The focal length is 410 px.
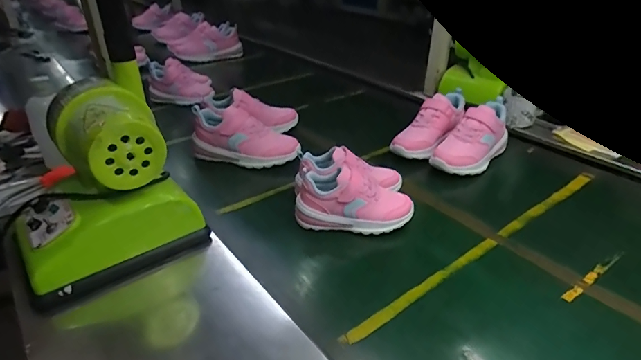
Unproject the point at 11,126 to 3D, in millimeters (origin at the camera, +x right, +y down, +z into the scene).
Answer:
(-721, -125, 947)

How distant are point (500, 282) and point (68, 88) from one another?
65.7 cm

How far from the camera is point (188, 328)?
68.3 cm

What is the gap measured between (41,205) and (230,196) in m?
0.413

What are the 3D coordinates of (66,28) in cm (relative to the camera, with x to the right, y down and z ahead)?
(-117.0, -70.0, 187.3)

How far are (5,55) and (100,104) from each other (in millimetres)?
1279

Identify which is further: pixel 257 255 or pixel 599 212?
pixel 599 212

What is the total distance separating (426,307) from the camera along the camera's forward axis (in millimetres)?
550

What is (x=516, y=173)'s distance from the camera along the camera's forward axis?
1120 millimetres

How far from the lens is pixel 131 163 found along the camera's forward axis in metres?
0.527

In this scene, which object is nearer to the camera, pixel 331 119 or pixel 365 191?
pixel 365 191

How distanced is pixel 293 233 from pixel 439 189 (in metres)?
0.325

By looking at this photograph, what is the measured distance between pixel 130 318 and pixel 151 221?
0.163 m

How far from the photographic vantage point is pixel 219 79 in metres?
1.321

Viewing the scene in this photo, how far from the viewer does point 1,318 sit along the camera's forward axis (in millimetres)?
1358

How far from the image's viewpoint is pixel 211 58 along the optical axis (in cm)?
155.1

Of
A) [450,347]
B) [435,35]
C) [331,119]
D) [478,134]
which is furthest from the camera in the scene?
[331,119]

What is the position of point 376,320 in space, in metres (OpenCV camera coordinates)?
(0.073, 0.184, 0.534)

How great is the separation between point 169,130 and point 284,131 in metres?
0.450

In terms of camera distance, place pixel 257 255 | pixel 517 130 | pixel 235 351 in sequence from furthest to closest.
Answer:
pixel 517 130
pixel 257 255
pixel 235 351

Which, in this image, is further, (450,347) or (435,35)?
(435,35)

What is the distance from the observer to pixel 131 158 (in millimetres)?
523

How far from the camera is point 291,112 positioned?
1016mm
